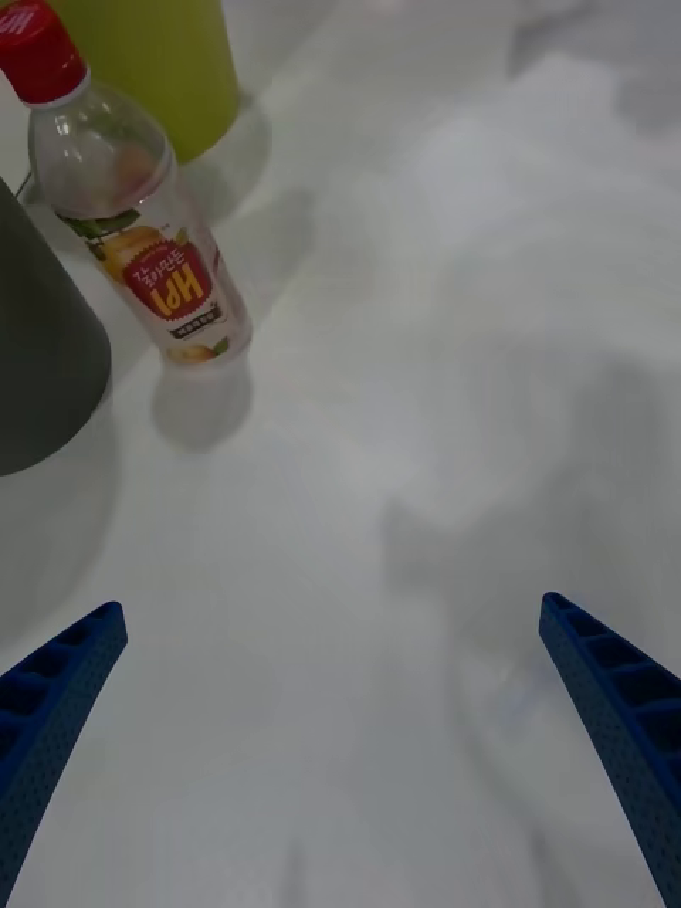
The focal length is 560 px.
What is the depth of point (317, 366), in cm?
38.1
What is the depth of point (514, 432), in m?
0.34
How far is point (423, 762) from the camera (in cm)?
28.4
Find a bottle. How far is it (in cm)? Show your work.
Pixel: (102, 165)
Edges: (56, 212), (174, 153)
Size in pixels = sqrt((174 - 56)**2 + (212 - 153)**2) = 132 px
Physical size ~ 6.3 cm
Distance from the camera = focal length * physical size / size in pixels = 560 * 6.3 / 132 = 26.7 cm
